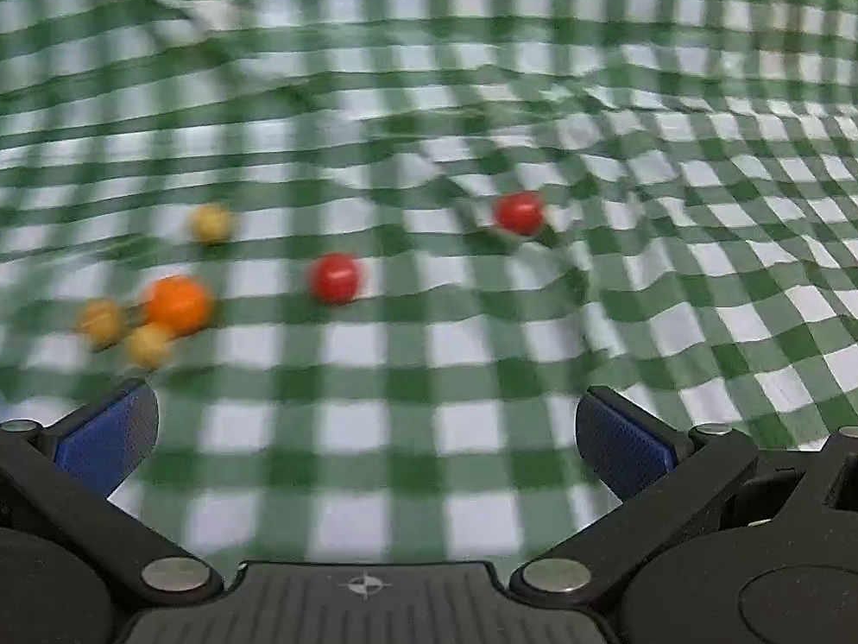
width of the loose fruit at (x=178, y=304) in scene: 4.2 cm.
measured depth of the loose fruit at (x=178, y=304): 36.4 cm.
